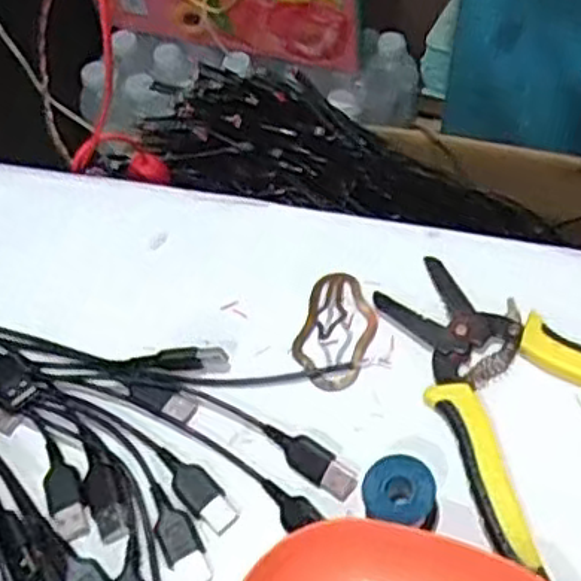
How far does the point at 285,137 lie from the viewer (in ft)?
2.39

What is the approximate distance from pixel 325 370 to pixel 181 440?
2.89 inches

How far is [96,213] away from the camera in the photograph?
489 millimetres

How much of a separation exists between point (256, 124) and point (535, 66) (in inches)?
10.10

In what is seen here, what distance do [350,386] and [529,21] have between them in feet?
1.44

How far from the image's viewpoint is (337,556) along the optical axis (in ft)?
1.14

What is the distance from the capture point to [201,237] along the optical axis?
0.47 m

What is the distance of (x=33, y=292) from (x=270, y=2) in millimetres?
527

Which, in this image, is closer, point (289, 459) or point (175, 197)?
point (289, 459)

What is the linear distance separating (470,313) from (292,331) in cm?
8.9

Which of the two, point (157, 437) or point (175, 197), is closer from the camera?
point (157, 437)

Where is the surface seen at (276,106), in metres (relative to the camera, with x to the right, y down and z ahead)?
(-0.012, -0.163, 0.757)

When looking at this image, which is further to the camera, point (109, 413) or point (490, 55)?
point (490, 55)

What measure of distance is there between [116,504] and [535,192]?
54.6 cm

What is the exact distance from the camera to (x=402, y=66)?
0.98 meters

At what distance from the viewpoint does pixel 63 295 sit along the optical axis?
1.510 feet

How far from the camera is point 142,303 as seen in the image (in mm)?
451

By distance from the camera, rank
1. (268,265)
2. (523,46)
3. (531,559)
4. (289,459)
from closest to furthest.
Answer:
(531,559) < (289,459) < (268,265) < (523,46)

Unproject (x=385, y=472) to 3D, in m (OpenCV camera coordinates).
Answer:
(0.040, 0.075, 0.361)

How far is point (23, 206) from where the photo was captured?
0.50m

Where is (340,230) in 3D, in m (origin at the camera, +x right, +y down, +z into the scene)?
(0.027, -0.033, 0.467)

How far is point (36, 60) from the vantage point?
88.9 centimetres

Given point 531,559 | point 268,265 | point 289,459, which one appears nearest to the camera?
point 531,559
